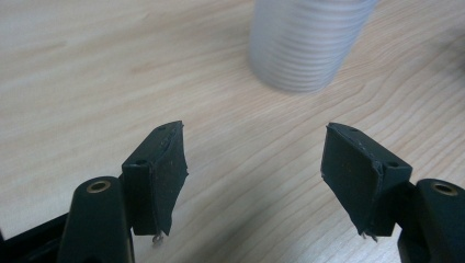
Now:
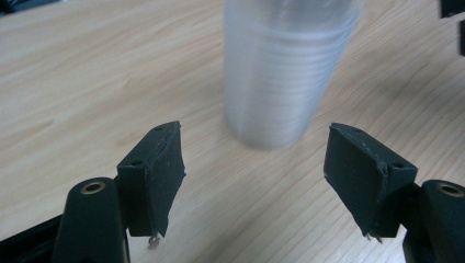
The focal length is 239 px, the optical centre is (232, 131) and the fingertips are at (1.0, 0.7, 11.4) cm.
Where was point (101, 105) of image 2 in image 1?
[118, 33]
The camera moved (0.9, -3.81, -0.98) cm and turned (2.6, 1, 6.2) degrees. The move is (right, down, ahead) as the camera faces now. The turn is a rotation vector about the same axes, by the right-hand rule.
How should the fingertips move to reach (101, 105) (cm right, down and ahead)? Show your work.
Same point in image 1: (118, 33)
Lens distortion: small
Without the rotation = (118, 33) rotated by (-2.6, -1, -6.2) degrees = (105, 58)
Shift in y = 58 - 105 = -47 px
Pixels from centre = 58 - 131 = -73 px
Depth = (focal length · move down - pixels from centre · move ahead) / shift = (239 · (-3.81) - (-73) · (-0.98)) / (-47) = (-910.59 - 71.54) / (-47) = -982.13 / (-47) = 20.9 cm
Right of the camera = (x - centre x) · depth / focal length = (101 - 232) · 20.9 / 239 = -11.5 cm
Down from the camera = (y - centre y) · depth / focal length = (105 - 131) · 20.9 / 239 = -2.3 cm
From the fingertips = (right, down, depth) - fingertips = (-11.5, -2.3, 20.9) - (1.0, 0.7, 11.4) = (-12.5, -3.0, 9.5) cm
Between the fingers? no
